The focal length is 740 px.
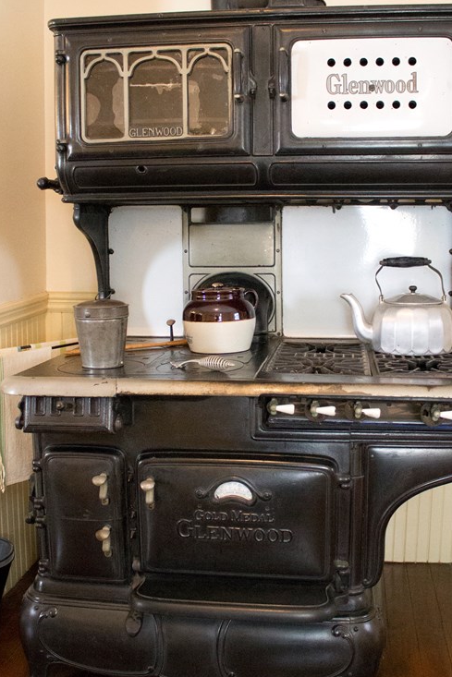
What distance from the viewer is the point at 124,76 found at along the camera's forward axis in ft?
6.69

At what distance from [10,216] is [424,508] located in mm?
1724

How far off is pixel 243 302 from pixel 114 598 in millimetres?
868

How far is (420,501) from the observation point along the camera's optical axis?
259 cm

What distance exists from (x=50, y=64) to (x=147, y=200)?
2.45 ft

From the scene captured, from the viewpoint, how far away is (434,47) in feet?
6.29

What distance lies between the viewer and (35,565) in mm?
2667

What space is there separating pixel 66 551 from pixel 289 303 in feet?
3.38

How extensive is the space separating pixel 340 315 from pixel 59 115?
106cm

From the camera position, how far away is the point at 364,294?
7.88 feet

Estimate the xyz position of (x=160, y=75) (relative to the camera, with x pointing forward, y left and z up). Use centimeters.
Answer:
(203, 18, 73)

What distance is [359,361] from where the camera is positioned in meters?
2.00

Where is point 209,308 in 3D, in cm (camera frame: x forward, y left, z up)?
(210, 5, 8)

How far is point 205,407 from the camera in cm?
184

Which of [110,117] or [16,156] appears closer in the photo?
[110,117]

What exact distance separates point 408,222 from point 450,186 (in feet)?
1.18

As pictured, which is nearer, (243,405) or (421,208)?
(243,405)

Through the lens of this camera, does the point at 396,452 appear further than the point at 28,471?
No

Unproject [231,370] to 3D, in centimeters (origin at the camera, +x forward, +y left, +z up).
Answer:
(190, -1, -8)

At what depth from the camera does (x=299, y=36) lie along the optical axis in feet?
6.45

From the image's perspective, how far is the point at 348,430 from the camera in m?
1.79
